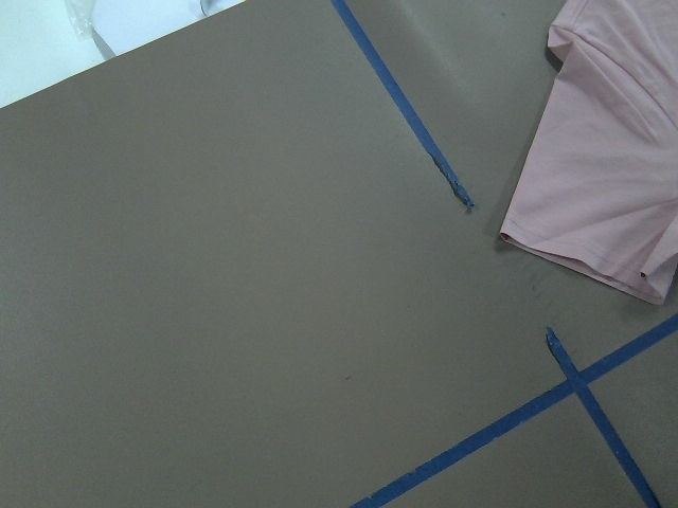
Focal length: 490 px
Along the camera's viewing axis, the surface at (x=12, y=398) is 34.7 cm out.
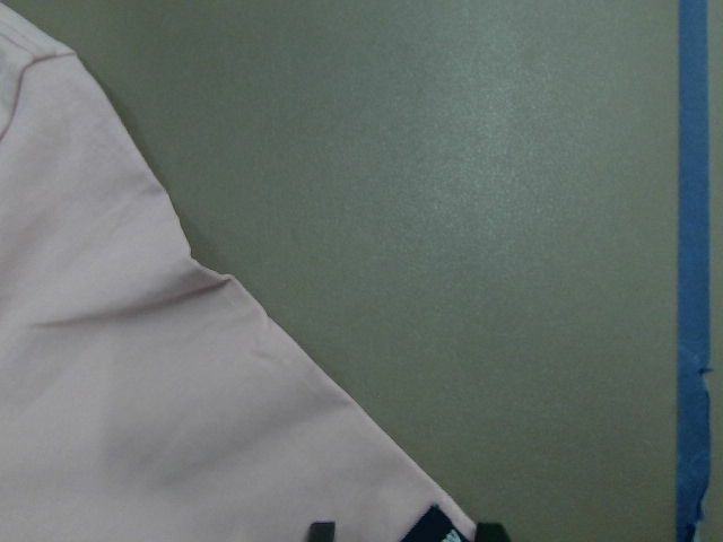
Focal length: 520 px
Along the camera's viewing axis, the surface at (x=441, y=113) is 17.7 cm out.
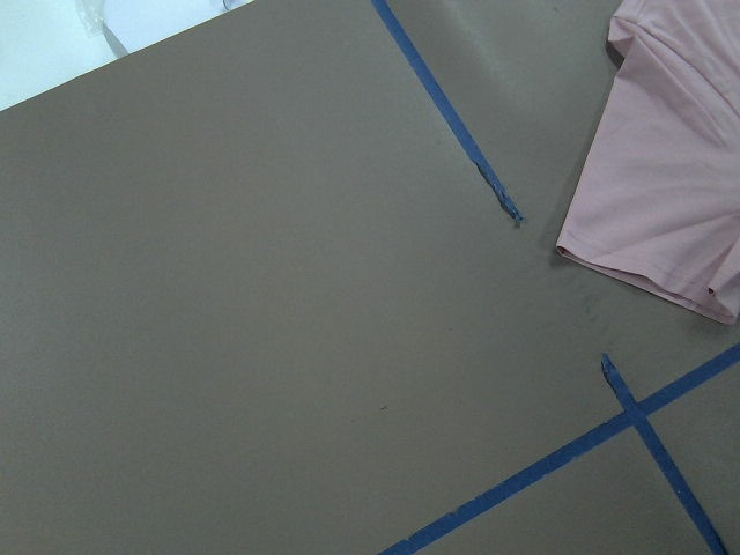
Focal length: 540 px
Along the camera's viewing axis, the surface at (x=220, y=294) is 36.7 cm out.
